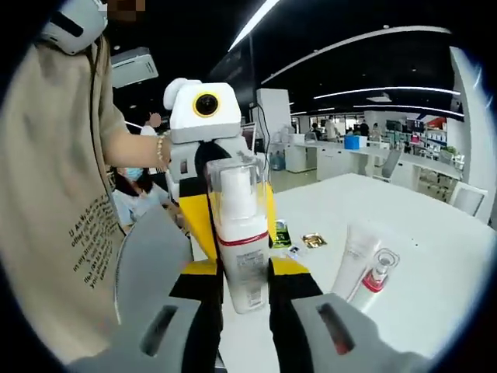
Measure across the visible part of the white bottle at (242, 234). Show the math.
Real size ≈ 2.9 cm
Edge pixels: (217, 237), (268, 233)
Size in the image = sqrt((268 - 217)^2 + (237 - 233)^2) = 51 px
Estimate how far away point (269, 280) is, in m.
0.097
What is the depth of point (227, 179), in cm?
8.0
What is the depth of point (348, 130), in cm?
456.3
